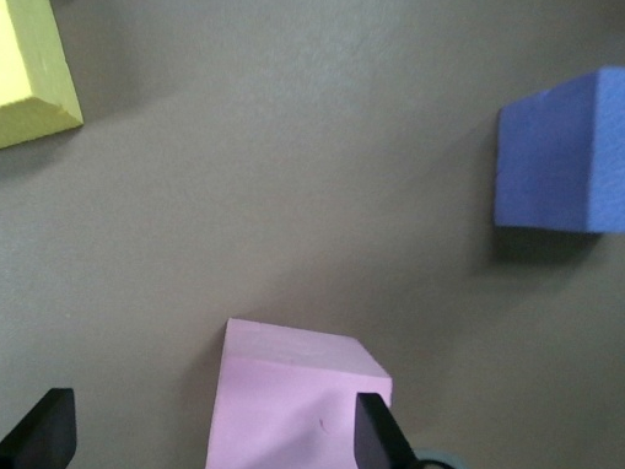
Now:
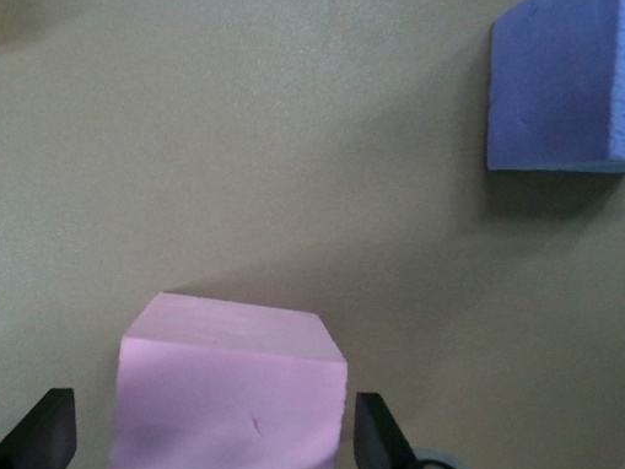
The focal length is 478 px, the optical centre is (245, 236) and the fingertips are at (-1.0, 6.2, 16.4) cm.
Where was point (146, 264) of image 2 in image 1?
[218, 294]
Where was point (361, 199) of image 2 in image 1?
[393, 246]
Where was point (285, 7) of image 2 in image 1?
[336, 93]
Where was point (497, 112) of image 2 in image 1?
[503, 181]
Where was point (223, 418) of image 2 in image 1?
[298, 419]
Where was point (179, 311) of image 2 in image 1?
[253, 334]
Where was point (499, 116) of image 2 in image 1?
[504, 184]
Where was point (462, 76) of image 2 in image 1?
[475, 151]
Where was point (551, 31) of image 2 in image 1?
[545, 127]
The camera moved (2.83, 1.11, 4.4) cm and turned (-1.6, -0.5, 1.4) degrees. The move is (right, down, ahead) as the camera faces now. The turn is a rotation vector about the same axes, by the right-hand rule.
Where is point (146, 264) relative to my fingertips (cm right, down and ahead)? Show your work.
Same point in image 1: (218, 294)
Lens distortion: small
Corrected for the turn = (218, 294) rotated by (1.6, 0.5, -1.4) degrees = (224, 281)
Parallax in x = 224 - 146 = 78 px
Pixels from centre = 224 - 245 = -21 px
Depth = (focal length * move right - pixels from centre * move ahead) / parallax = (478 * 2.83 - (-21) * 4.4) / 78 = (1352.74 - (-92.4)) / 78 = 1445.14 / 78 = 18.5 cm
Right of the camera = (x - centre x) * depth / focal length = (146 - 245) * 18.5 / 478 = -3.8 cm
Down from the camera = (y - centre y) * depth / focal length = (264 - 236) * 18.5 / 478 = 1.1 cm
Offset = (right, down, depth) - fingertips = (-3.8, 1.1, 18.5) - (-1.0, 6.2, 16.4) = (-2.8, -5.1, 2.1) cm
Between the fingers? no
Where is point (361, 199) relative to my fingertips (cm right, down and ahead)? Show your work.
Same point in image 1: (393, 246)
Lens distortion: small
Corrected for the turn = (393, 246) rotated by (1.6, 0.5, -1.4) degrees = (398, 229)
Parallax in x = 398 - 361 = 37 px
Pixels from centre = 398 - 245 = 153 px
Depth = (focal length * move right - pixels from centre * move ahead) / parallax = (478 * 2.83 - 153 * 4.4) / 37 = (1352.74 - 673.2) / 37 = 679.54 / 37 = 18.4 cm
Right of the camera = (x - centre x) * depth / focal length = (361 - 245) * 18.4 / 478 = 4.5 cm
Down from the camera = (y - centre y) * depth / focal length = (199 - 236) * 18.4 / 478 = -1.4 cm
Offset = (right, down, depth) - fingertips = (4.5, -1.4, 18.4) - (-1.0, 6.2, 16.4) = (5.5, -7.6, 2.0) cm
Between the fingers? no
